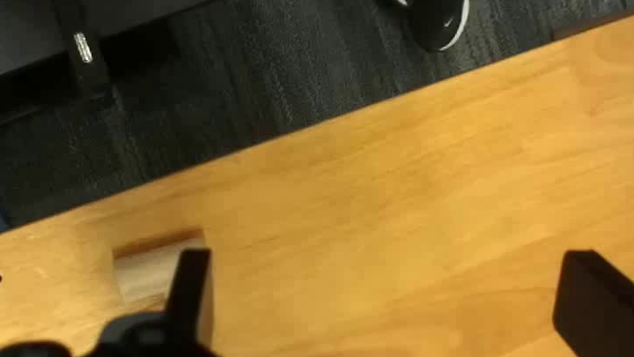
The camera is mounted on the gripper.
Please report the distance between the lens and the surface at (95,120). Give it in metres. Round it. 1.2
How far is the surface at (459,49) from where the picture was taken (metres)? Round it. 1.5
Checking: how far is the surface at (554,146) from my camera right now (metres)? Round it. 0.5
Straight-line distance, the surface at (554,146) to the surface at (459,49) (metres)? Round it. 1.0
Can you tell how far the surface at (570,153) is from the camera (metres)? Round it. 0.5
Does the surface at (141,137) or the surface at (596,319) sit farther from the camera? surface at (141,137)
